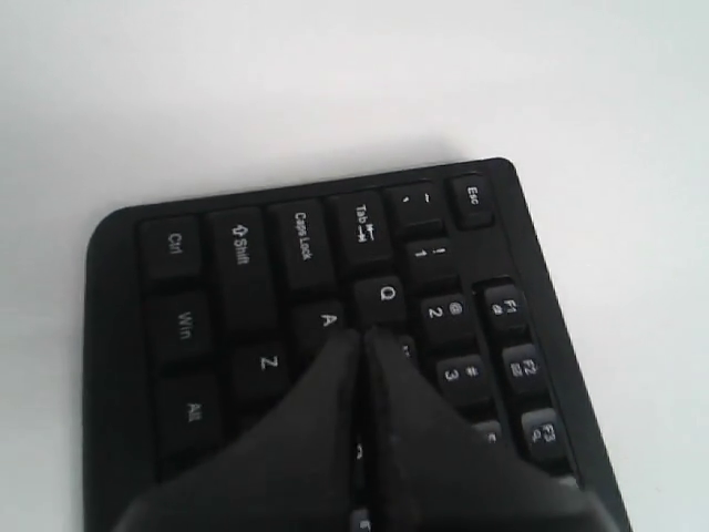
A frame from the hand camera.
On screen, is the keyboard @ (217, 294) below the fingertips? no
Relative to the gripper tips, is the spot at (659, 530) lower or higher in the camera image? lower
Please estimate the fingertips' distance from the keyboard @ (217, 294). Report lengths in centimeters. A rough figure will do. 6 centimeters
